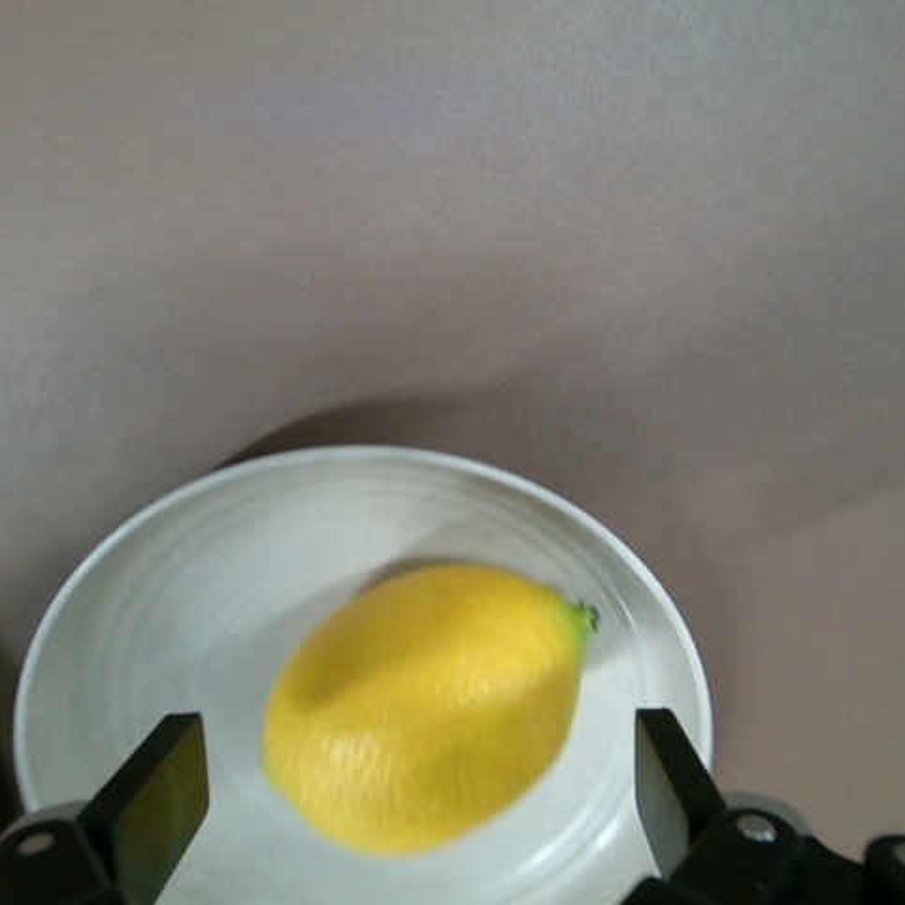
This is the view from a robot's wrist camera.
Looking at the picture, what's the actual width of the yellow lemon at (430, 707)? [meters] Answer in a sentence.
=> For the yellow lemon at (430, 707), the width is 0.077 meters.
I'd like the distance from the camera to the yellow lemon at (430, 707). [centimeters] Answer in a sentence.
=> The yellow lemon at (430, 707) appears at a camera distance of 17.2 centimeters.
